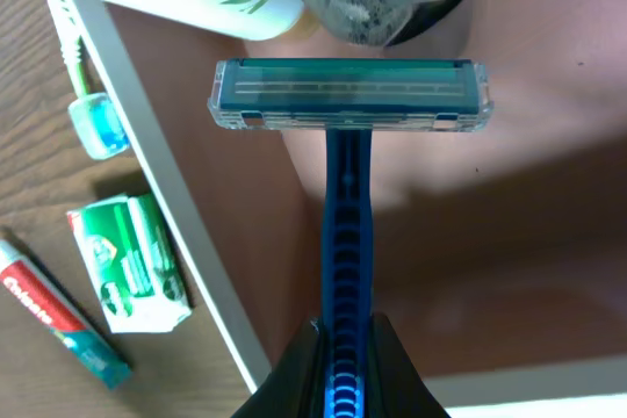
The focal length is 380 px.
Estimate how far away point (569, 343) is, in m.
0.118
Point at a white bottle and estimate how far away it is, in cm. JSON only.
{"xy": [249, 19], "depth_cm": 12.2}
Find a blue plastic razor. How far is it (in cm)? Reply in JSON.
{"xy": [352, 98], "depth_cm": 5.9}
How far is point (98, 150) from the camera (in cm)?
22.2
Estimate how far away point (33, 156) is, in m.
0.265
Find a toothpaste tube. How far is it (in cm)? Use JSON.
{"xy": [24, 280], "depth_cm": 28.0}
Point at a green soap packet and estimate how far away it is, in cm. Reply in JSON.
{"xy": [117, 225], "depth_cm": 22.1}
